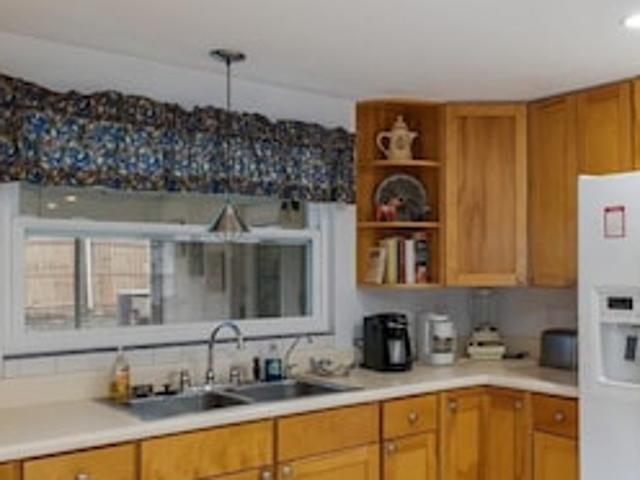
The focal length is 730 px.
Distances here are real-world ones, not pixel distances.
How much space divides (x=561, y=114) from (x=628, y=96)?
15.0 inches

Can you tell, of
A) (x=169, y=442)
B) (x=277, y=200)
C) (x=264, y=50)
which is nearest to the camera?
(x=169, y=442)

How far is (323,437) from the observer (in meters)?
2.76

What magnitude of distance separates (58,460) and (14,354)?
0.70 meters

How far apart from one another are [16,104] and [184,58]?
619 millimetres

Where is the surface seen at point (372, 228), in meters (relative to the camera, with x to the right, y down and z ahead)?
(0.29, -0.06, 3.65)

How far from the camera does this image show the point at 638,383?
2442mm

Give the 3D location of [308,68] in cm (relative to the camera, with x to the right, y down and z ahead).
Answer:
(-2, -71, 311)

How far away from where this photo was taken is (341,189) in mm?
3469

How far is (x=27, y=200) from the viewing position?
2982 mm

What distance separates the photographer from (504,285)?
3454mm

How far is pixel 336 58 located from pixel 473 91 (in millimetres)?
760

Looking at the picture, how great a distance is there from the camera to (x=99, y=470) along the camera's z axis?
2369 millimetres

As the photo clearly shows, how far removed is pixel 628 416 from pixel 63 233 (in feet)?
7.32

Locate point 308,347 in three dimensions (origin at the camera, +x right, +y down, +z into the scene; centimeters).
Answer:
(-2, 51, 351)

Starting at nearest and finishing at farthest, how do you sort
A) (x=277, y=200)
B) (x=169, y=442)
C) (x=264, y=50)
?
(x=169, y=442) → (x=264, y=50) → (x=277, y=200)

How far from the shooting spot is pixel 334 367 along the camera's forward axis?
341 cm

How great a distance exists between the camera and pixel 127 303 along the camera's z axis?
3172 mm

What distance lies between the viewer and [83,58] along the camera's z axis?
9.88 feet

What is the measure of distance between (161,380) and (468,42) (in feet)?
5.87

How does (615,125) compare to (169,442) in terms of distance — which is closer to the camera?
(169,442)

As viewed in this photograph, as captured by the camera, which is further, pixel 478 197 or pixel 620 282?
pixel 478 197
